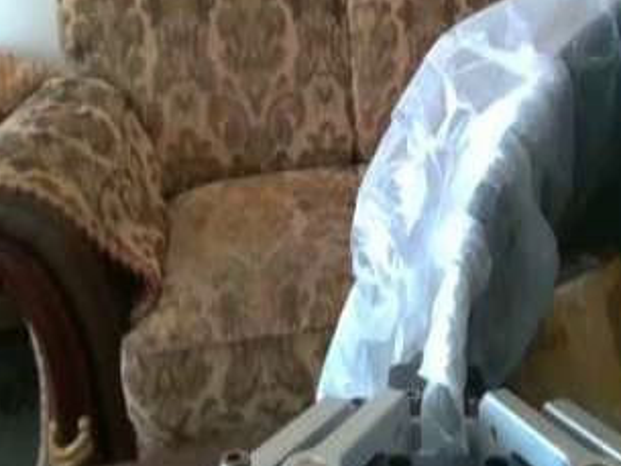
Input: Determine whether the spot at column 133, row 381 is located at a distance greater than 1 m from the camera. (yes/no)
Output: yes
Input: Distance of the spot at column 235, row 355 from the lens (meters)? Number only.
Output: 1.31
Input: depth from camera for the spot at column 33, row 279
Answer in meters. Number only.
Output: 1.28
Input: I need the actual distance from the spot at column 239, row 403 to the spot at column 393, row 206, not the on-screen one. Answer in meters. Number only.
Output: 1.14
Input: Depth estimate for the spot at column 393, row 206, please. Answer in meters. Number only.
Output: 0.24
